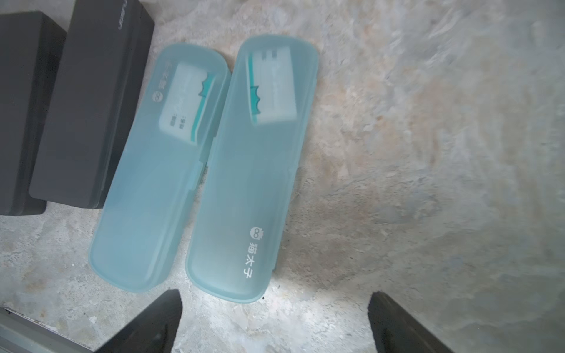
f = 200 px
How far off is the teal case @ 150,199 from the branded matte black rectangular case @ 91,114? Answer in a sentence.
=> The actual distance between the branded matte black rectangular case @ 91,114 and the teal case @ 150,199 is close to 102 mm.
